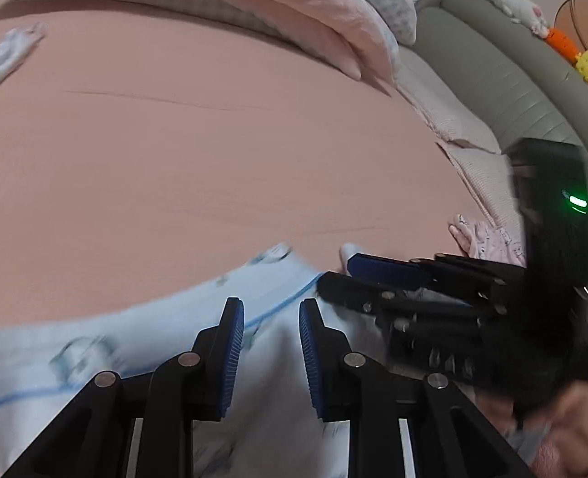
Operator: Depth-wise, which is further back, the spot at (369,289) or the pink bedsheet at (192,149)?
Robot: The pink bedsheet at (192,149)
Operator: Along the camera's optical axis, how much farther is the spot at (113,242) than the spot at (54,275)?
Robot: Approx. 1.0 inches
Operator: Find the real distance, not the image one, between the spot at (395,118) and the pink bedsheet at (192,149).
Robot: Approx. 14.5 inches
Operator: What's the distance from my viewpoint to the spot at (428,34)?
Robot: Approx. 32.2 inches
Operator: Taking depth into account, what's the distance between the spot at (113,242) and the spot at (428,34)?
Robot: Approx. 49.9 inches
Operator: Work out how far the spot at (369,289) is from the spot at (54,275).
Robot: Approx. 6.4 inches
